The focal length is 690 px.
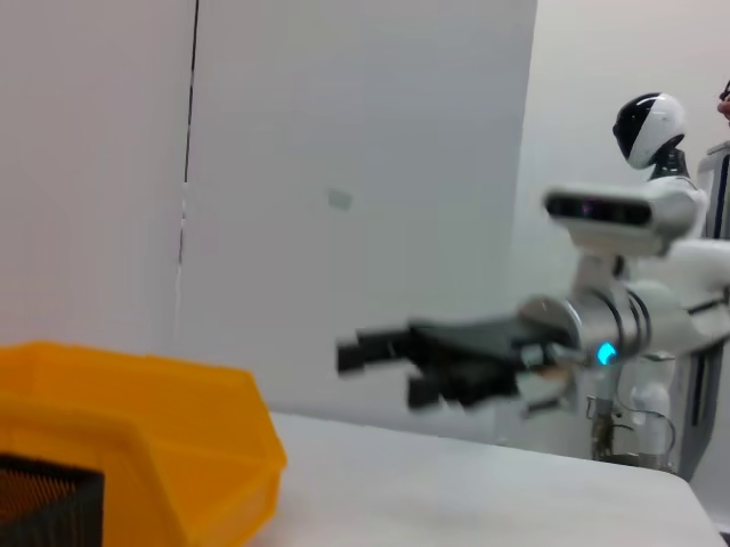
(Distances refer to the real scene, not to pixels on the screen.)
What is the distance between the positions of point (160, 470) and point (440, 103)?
1.813ft

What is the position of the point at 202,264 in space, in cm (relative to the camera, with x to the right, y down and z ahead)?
(-19.0, -1.4, 85.6)

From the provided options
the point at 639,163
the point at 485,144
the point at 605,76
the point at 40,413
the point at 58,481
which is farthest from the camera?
the point at 605,76

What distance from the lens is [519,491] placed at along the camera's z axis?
63.8cm

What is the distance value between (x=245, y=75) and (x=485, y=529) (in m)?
0.572

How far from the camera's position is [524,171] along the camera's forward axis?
7.901ft

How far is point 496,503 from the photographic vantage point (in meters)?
0.610

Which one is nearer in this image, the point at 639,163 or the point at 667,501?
the point at 667,501

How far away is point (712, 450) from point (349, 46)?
1597 millimetres

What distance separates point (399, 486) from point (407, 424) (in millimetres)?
179

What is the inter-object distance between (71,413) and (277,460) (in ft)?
0.518

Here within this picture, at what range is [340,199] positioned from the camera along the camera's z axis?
818 millimetres

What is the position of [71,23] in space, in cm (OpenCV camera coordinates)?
(-25.8, -22.9, 63.3)

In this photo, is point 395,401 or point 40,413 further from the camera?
point 395,401

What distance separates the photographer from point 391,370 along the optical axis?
0.812m

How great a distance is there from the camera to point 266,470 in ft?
1.549

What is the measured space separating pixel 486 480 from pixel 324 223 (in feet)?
1.125

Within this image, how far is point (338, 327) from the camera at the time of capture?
824mm

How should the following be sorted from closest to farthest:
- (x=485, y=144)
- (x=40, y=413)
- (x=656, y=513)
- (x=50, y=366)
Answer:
1. (x=40, y=413)
2. (x=50, y=366)
3. (x=656, y=513)
4. (x=485, y=144)

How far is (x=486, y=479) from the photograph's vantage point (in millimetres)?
665

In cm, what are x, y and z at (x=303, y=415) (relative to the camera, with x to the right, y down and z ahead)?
(-6.4, 16.6, 83.0)

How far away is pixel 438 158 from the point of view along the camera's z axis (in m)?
0.796

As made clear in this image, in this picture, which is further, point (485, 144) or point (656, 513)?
point (485, 144)
